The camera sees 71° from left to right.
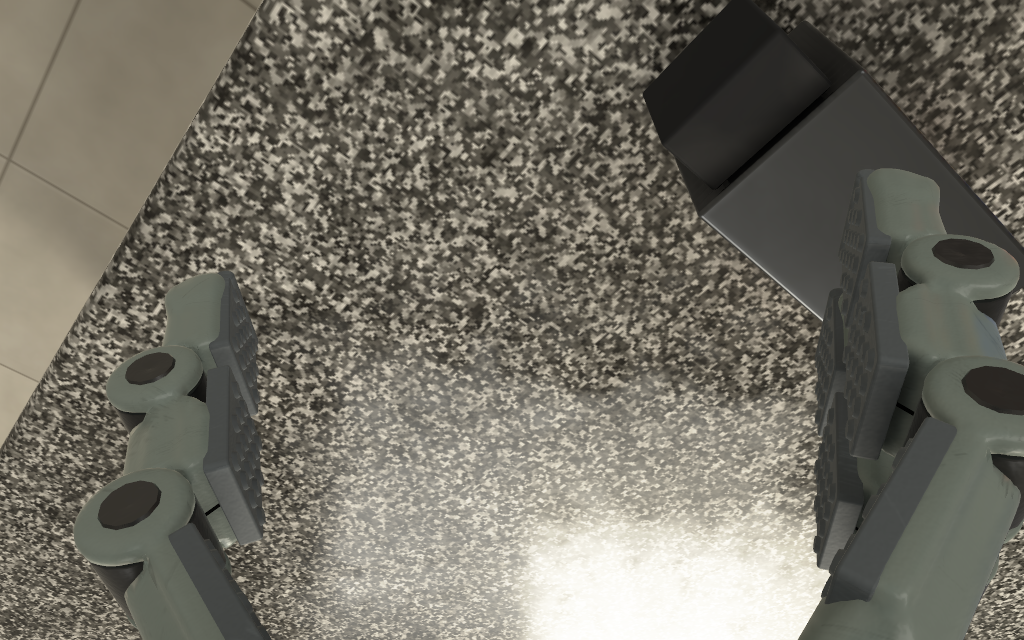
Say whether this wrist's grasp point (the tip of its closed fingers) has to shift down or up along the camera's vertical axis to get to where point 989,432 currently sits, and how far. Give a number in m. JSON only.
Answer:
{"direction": "down", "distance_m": 0.018}

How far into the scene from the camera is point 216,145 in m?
0.371

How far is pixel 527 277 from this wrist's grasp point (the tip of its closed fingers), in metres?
0.274

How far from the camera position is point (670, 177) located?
380 millimetres

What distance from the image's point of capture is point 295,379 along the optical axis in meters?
0.470

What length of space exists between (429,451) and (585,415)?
115 millimetres

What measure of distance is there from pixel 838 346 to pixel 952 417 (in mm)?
52

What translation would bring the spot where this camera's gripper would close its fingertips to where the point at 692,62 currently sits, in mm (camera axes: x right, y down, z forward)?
(67, -96, 138)

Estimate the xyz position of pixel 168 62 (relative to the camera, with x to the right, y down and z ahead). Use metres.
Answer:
(-0.548, -0.411, 1.137)

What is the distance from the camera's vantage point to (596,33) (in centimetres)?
33.6

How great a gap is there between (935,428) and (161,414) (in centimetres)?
10.6

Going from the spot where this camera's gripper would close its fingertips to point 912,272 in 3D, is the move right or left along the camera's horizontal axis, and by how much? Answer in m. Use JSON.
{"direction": "right", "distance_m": 0.054}

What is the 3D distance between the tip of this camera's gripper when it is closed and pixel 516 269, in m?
0.271

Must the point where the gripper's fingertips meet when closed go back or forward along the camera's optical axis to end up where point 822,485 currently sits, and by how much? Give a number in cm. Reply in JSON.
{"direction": "back", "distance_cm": 2.8}

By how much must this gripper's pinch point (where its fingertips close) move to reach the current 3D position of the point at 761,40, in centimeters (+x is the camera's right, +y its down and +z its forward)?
(8.2, -9.0, 10.1)

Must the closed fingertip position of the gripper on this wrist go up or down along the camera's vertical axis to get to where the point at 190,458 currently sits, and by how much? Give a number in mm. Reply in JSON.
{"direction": "down", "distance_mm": 26}

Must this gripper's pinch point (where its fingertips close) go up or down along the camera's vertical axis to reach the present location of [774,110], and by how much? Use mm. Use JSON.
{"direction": "up", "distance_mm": 70}

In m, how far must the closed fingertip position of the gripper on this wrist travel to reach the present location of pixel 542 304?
0.286

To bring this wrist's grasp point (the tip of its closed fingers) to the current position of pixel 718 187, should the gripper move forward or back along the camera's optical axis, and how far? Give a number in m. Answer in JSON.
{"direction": "forward", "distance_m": 0.131}

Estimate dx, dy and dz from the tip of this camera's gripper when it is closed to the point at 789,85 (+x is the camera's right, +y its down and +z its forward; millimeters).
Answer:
(94, -77, 107)
